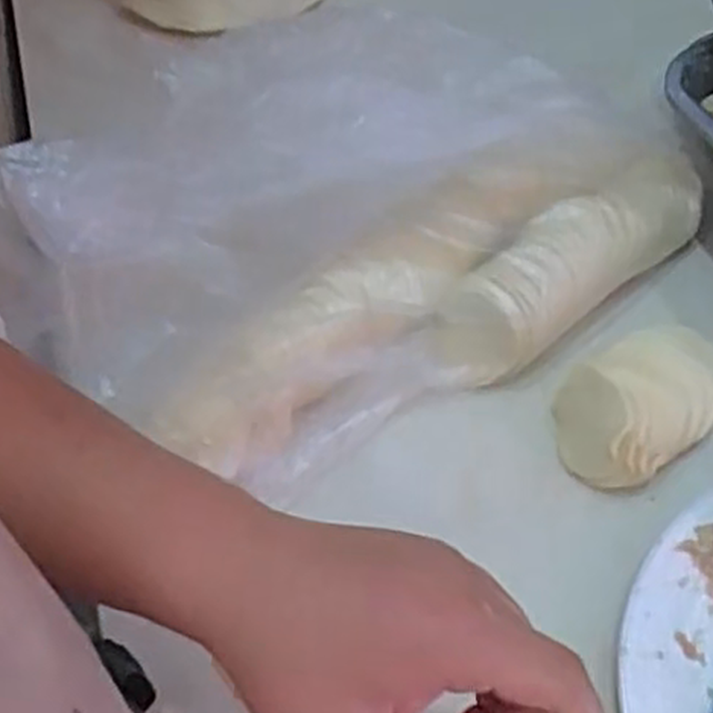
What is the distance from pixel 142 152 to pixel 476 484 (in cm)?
25.0

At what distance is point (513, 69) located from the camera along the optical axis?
0.50 m

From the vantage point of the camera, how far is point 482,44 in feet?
1.65

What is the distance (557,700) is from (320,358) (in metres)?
0.26

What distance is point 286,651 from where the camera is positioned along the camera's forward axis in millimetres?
281

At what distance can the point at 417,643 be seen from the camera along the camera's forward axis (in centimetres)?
28.0

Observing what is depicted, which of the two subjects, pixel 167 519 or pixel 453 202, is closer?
pixel 167 519

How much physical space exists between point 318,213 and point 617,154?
0.19 m

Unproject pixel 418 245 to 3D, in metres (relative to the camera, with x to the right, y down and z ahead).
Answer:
(0.037, -0.065, 0.530)

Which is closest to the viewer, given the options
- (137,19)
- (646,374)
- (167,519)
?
(167,519)

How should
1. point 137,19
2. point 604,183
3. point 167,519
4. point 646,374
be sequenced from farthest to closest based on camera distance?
point 137,19 → point 604,183 → point 646,374 → point 167,519

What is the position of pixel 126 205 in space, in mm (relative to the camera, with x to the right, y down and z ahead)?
(-119, -79, 483)

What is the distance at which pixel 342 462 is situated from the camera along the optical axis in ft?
1.73

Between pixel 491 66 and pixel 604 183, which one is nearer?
pixel 491 66

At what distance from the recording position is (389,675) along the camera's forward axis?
28.0 cm

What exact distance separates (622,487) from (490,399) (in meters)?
0.09

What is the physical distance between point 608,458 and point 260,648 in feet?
0.85

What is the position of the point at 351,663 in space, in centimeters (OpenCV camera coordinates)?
(-0.1, 8.9, 27.7)

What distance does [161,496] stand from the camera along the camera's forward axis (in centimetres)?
31.9

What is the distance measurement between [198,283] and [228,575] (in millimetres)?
274

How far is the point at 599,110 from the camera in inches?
21.16

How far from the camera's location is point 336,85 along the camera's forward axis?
488 millimetres

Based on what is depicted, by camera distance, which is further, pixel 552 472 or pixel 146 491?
pixel 552 472
